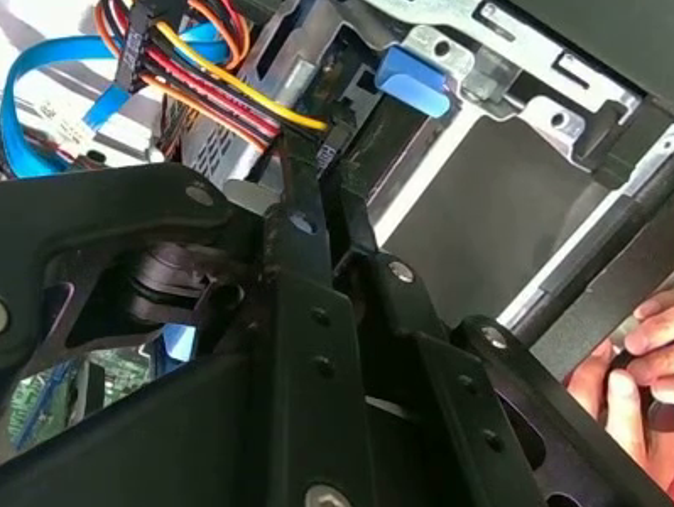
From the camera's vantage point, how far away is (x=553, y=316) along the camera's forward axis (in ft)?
0.596

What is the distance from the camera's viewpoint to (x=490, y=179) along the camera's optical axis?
23.5cm

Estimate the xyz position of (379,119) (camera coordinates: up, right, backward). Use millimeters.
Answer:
(32, 10, -159)

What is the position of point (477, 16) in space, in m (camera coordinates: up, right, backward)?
(0.047, 0.027, -0.133)

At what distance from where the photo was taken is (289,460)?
6.9 centimetres

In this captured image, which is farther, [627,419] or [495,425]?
[627,419]

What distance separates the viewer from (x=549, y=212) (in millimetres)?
192

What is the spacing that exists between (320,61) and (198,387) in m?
0.097

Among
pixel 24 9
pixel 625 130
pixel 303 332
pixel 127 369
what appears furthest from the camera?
pixel 127 369

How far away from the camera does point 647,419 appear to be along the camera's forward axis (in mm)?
443

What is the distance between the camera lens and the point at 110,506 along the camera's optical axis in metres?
0.063

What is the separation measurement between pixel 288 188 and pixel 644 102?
8.2cm

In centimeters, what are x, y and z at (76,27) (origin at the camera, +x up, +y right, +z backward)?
(9.7, -11.2, -27.4)

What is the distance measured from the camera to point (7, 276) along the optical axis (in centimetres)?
7.5

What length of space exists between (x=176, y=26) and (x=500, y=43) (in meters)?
0.073

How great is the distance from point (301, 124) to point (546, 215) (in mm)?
78

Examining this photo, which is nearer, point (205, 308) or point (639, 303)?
point (205, 308)

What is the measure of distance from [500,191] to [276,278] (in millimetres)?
144

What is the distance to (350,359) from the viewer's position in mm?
89

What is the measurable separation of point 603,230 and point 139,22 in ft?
0.400

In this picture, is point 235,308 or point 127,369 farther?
point 127,369

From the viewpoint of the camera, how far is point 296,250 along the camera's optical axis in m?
0.117

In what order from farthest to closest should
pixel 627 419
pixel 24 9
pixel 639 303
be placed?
pixel 627 419
pixel 24 9
pixel 639 303
